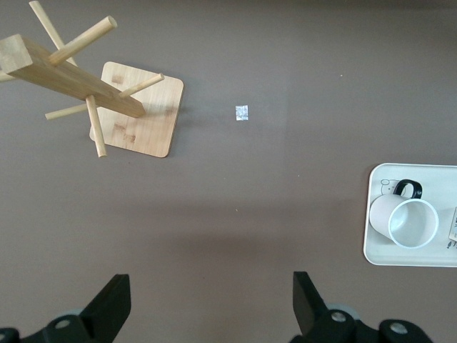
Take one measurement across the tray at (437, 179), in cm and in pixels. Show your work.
Real size ~ 21.8 cm
Edges: (409, 265), (412, 164)
Size in the image = sqrt((412 - 409)**2 + (265 - 164)**2) = 101 px
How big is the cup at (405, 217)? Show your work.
Real size ~ 9.5 cm
Edges: (383, 234), (426, 202)
Size in the image = sqrt((426 - 383)**2 + (234 - 202)**2) = 54 px
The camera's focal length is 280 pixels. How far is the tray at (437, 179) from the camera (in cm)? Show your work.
Depth = focal length * real size / size in the image = 280 * 21.8 / 101 = 60.4 cm
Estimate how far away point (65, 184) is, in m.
0.568
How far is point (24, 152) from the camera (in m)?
0.561
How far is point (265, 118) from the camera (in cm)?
56.4
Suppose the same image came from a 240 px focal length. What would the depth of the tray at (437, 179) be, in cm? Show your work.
Depth = focal length * real size / size in the image = 240 * 21.8 / 101 = 51.8 cm
